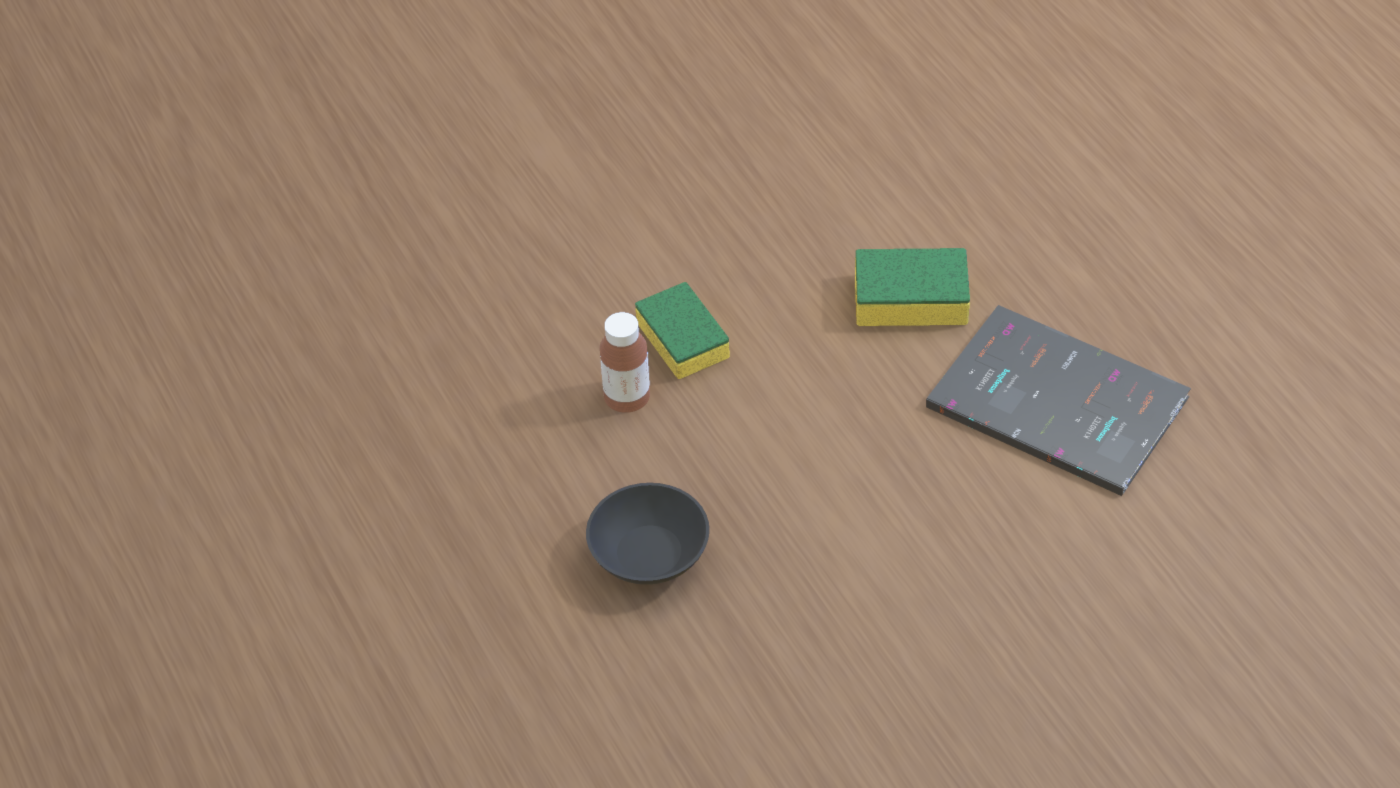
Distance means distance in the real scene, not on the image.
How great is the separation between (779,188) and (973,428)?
0.36 meters

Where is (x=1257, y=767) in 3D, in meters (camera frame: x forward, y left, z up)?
(2.106, -0.458, -0.307)

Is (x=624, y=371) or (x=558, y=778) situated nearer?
(x=558, y=778)

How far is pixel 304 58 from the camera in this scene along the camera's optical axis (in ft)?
8.90

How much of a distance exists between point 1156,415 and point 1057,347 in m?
0.12

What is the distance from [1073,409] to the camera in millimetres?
2348

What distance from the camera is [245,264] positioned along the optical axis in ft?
8.26

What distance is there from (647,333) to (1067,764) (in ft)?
1.96

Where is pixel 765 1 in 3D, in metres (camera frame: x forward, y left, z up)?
(2.751, -0.070, 0.421)

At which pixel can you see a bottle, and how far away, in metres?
[624,364], 2.327 metres

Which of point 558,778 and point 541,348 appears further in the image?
point 541,348

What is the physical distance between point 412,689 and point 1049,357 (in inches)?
26.43

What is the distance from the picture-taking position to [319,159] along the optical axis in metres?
2.61

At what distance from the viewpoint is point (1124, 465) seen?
2.30 m

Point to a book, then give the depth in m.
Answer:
(1059,399), 2.356 m

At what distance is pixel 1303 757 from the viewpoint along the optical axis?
2111 mm

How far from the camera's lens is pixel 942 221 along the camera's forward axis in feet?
8.29

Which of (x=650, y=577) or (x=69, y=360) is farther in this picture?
(x=69, y=360)

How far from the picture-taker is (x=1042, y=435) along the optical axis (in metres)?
2.33
